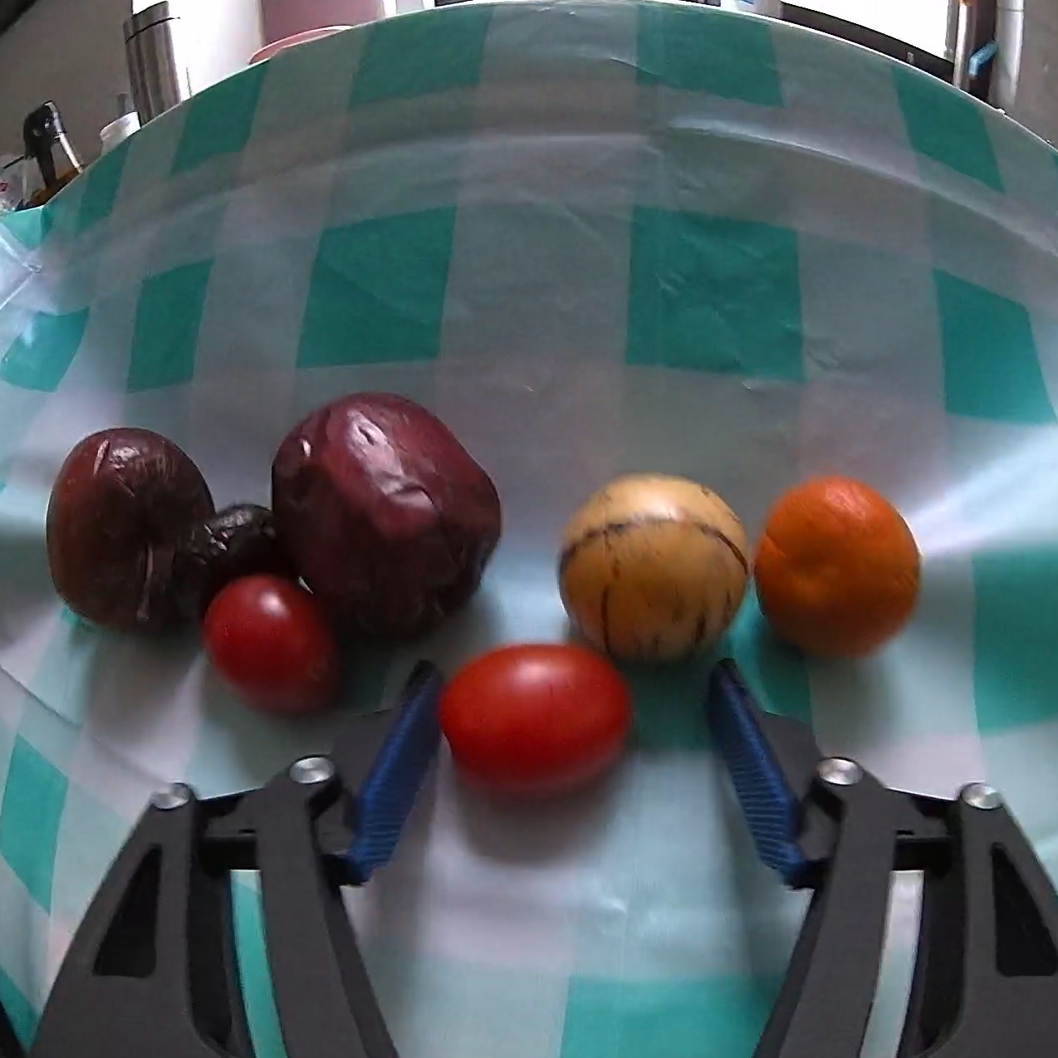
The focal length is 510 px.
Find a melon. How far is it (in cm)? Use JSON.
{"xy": [653, 566], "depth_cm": 10.3}
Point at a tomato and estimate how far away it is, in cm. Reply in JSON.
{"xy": [534, 717], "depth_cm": 9.3}
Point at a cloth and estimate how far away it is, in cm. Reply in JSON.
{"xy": [707, 342], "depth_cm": 14.2}
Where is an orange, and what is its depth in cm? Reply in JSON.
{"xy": [837, 566], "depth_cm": 10.4}
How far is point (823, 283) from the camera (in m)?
0.137
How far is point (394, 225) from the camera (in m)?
0.142
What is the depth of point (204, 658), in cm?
12.6
